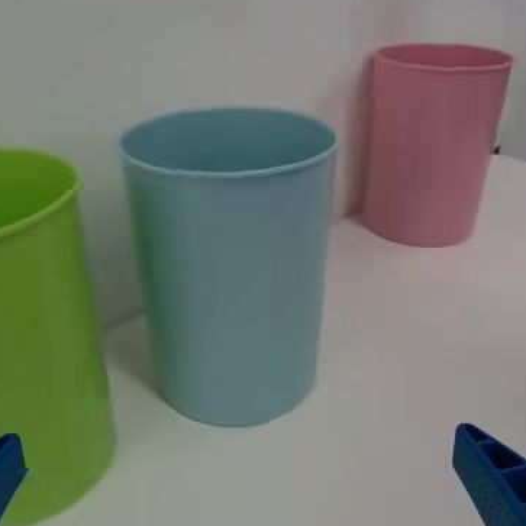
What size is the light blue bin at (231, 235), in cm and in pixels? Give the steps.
Actual span ≈ 26.8 cm
Edges: (228, 109), (228, 425)
Span in pixels = 425 − 109 = 316 px
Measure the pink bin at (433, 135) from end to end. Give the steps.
Actual span ≈ 26.5 cm
Edges: (430, 245), (444, 44)
Span in pixels = √((444 − 430)² + (245 − 44)²) = 201 px
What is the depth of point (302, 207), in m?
0.387
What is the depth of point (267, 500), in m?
0.413
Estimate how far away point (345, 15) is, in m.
0.657
